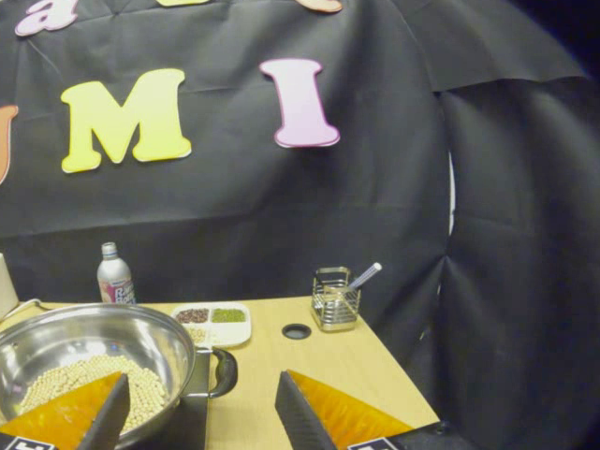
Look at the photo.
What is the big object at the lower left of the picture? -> A metal pot
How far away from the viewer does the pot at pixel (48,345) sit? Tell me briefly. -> The depth of the pot at pixel (48,345) is 28.7 cm.
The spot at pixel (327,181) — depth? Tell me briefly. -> The z-distance from the camera to the spot at pixel (327,181) is 84.5 cm.
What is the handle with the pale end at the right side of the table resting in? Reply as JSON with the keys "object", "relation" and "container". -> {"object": "handle with a pale end", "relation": "in", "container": "metal wire basket"}
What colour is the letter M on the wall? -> The letter M is yellow.
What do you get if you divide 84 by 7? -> Dividing 84 by 7 gives 12.
